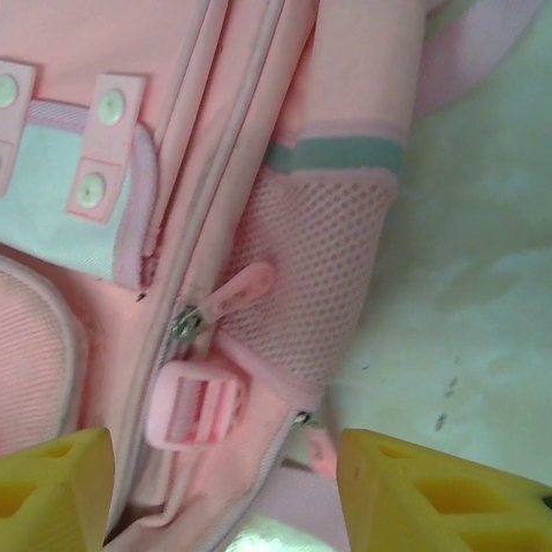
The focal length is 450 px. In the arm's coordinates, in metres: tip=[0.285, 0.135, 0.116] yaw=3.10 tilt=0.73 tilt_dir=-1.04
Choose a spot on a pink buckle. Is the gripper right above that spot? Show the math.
Pink buckle: at (194, 408)
Spot straight below the gripper: (317, 407)
Error right in the picture ≈ -0.044 m
Error up in the picture ≈ -0.001 m
Picture right, in the arm's axes = (cos(yaw), sin(yaw)) = (cos(3.10), sin(3.10)) = (-0.999, 0.042)
Picture up, in the arm's axes = (-sin(yaw), cos(yaw)) = (-0.042, -0.999)
Move = error right × picture right + error up × picture up = -0.044 × (-0.999, 0.042) + (-0.001) × (-0.042, -0.999) = (0.044, -0.001) m
New position = tip + move = (0.285, 0.135) + (0.044, -0.001) = (0.329, 0.134) m
Length of the move = √(0.044² + (-0.001)²) = 0.044 m
Lined up (within 0.02 m)? 0.044 ≥ 0.02, so no
